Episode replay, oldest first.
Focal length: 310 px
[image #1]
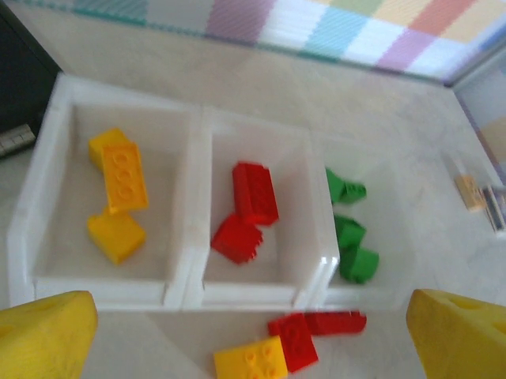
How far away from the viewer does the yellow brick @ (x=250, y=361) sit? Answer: 25.2 centimetres
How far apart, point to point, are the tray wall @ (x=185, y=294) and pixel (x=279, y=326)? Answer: 10.3 centimetres
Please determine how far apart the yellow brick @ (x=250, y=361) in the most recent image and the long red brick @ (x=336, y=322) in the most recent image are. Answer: 10.2 centimetres
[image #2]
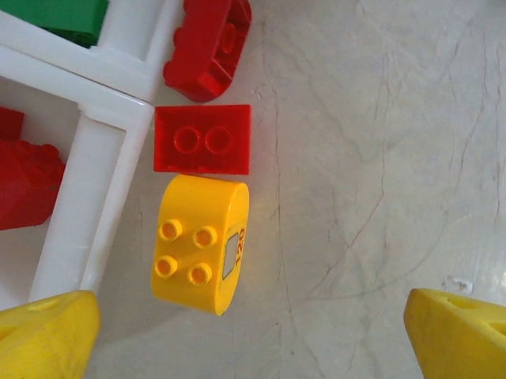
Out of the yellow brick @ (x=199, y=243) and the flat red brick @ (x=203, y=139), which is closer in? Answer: The yellow brick
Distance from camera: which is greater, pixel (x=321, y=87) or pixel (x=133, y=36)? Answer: Pixel (x=321, y=87)
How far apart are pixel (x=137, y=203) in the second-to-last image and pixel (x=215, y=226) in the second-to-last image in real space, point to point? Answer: 9.2 centimetres
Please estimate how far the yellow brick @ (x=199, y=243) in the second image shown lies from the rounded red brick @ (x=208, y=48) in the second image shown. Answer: 8.5 centimetres
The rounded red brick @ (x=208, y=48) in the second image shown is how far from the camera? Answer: 13.5 centimetres
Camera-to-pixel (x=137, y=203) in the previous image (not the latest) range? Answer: 26.6 centimetres
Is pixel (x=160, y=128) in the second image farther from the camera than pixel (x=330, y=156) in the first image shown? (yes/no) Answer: No
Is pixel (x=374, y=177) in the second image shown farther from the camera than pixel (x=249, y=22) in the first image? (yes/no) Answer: No
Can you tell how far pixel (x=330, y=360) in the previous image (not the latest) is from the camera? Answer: 32.1 centimetres
